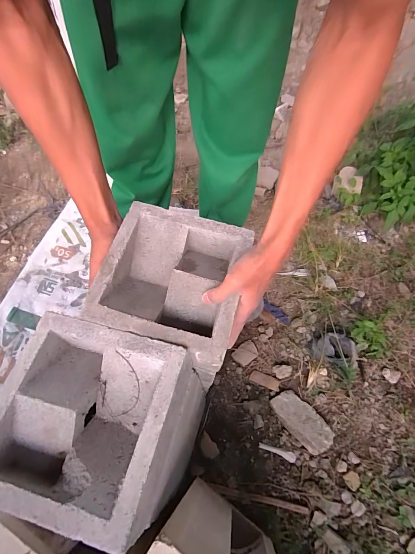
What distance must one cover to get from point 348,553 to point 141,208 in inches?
30.91

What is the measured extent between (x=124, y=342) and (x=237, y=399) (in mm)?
517

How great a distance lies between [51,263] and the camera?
0.993m

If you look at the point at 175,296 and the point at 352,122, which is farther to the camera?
the point at 175,296

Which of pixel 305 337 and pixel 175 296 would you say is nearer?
pixel 175 296

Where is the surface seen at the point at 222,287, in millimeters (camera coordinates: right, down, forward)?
(19, 13, 387)

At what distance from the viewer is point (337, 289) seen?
922 millimetres

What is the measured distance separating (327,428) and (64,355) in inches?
24.66

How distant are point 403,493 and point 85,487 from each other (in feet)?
2.324

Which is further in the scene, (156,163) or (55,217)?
(55,217)

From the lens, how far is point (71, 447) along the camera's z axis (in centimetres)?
34.2

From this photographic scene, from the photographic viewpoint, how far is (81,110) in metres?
0.362

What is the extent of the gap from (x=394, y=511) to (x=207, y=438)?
427mm

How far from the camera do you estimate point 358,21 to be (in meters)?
0.262

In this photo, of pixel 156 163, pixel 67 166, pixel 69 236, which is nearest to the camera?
pixel 67 166

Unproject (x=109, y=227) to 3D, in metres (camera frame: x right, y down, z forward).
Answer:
(-0.146, -0.074, 0.443)

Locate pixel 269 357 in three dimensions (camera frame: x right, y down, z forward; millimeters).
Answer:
(175, 227, 839)

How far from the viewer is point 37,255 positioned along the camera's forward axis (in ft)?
3.290

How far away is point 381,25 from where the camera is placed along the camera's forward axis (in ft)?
0.843

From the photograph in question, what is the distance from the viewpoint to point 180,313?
0.429m

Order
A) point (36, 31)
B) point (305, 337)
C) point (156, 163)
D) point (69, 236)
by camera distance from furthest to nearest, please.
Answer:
point (69, 236) > point (305, 337) > point (156, 163) > point (36, 31)

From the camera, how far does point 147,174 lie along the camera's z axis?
25.71 inches

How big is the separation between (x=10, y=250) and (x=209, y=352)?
955 mm
